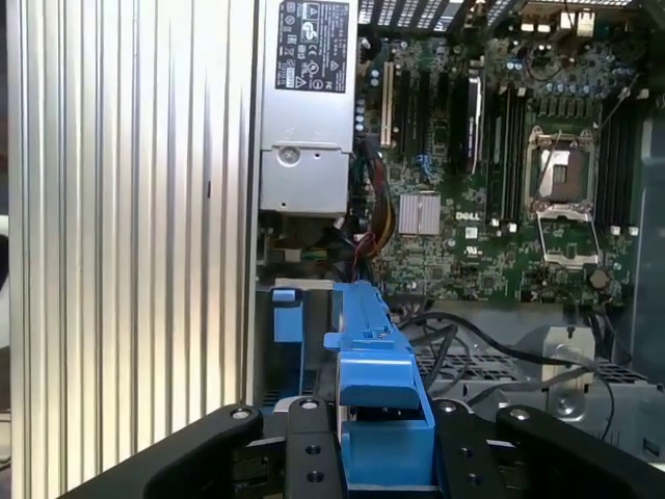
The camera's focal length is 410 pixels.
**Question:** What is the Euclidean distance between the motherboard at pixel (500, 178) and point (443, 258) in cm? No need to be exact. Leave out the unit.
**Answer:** 11

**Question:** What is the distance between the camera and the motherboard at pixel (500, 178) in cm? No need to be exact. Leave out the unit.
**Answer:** 45

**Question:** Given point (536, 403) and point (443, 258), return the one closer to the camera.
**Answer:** point (536, 403)

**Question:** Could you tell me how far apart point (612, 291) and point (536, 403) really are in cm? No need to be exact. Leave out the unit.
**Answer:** 19

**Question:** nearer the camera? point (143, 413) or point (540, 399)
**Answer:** point (540, 399)

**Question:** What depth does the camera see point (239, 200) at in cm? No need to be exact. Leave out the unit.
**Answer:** 47

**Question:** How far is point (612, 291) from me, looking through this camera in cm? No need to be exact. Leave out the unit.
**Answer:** 47

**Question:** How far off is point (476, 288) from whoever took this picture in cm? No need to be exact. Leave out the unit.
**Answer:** 46

